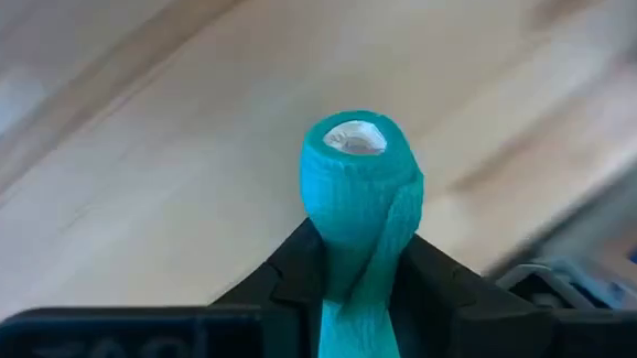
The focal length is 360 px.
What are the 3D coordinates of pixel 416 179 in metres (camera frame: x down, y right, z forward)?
(0.000, 0.022, 0.081)

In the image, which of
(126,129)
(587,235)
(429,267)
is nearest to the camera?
(429,267)

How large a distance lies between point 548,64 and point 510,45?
0.026 metres

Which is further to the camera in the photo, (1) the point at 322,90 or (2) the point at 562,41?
(2) the point at 562,41

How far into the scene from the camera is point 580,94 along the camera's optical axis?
0.165 m

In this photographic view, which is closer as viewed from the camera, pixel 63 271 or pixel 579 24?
pixel 63 271

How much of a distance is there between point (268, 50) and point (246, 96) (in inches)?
0.61

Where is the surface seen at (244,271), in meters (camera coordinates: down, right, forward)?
(0.038, -0.031, 0.149)

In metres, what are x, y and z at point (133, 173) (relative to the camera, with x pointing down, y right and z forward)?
(-0.002, -0.057, 0.111)

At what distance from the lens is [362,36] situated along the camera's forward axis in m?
0.113

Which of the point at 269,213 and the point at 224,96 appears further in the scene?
the point at 269,213

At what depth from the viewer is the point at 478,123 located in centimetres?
15.2

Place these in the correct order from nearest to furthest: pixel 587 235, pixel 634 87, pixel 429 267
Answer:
pixel 429 267 → pixel 634 87 → pixel 587 235

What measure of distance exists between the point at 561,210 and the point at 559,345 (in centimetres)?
21.6

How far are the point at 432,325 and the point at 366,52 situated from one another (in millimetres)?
85

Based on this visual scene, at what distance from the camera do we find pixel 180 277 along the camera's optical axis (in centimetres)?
13.9

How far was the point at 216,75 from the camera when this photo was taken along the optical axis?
10.4 cm

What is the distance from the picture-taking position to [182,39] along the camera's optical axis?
9.6 centimetres

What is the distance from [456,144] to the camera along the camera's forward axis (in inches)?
6.05

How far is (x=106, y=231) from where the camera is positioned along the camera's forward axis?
118mm

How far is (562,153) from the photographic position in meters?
0.185

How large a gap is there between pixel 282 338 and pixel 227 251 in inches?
4.02

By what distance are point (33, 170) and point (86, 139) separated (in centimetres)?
1.7
